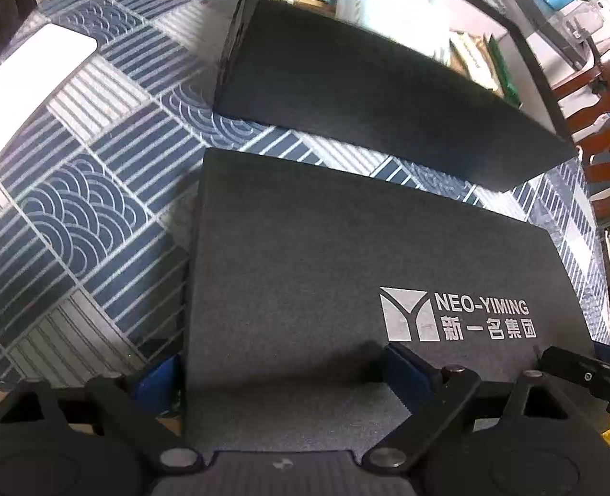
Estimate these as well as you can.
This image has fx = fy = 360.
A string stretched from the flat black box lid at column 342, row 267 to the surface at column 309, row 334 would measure 3.6 centimetres.
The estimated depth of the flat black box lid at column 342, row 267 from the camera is 16.1 centimetres.
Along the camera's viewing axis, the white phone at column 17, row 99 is 19.1 centimetres out.
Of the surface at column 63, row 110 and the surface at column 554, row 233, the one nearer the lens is the surface at column 63, row 110.
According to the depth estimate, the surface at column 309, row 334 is 14.3 centimetres from the camera.
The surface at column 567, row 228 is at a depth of 43.7 centimetres.
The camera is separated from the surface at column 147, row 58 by 25.2 centimetres.
